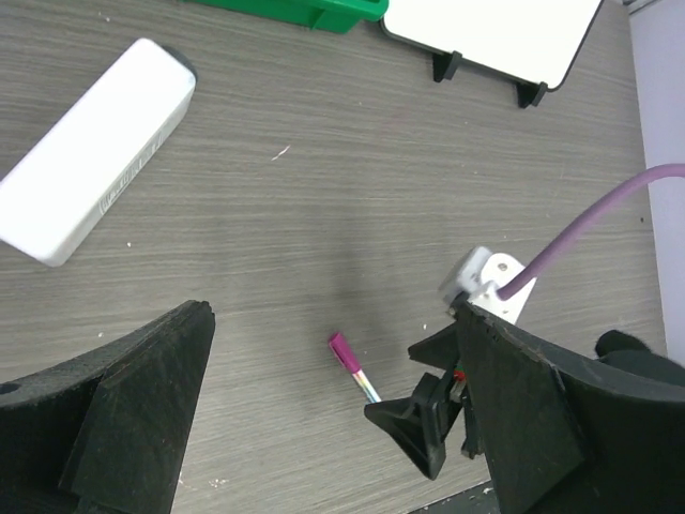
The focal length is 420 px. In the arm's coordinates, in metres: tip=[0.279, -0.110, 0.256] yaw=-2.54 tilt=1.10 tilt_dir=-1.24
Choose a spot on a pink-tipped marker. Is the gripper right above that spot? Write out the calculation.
Pink-tipped marker: pixel (338, 345)
Going straight down, the gripper lands at: (206, 318)
Error right in the image ≈ 0.123 m
Error up in the image ≈ -0.025 m
Image right, in the arm's axes = (cos(yaw), sin(yaw)) = (cos(-2.54), sin(-2.54)) = (-0.824, -0.566)
Image up, in the arm's axes = (-sin(yaw), cos(yaw)) = (0.566, -0.824)
Move = error right * image right + error up * image up = 0.123 * (-0.824, -0.566) + (-0.025) * (0.566, -0.824) = (-0.116, -0.049) m
New position = tip + move = (0.279, -0.110) + (-0.116, -0.049) = (0.163, -0.159) m
Length of the move = sqrt((-0.116)^2 + (-0.049)^2) = 0.126 m
Lined up (within 0.02 m)? 0.126 >= 0.02, so no
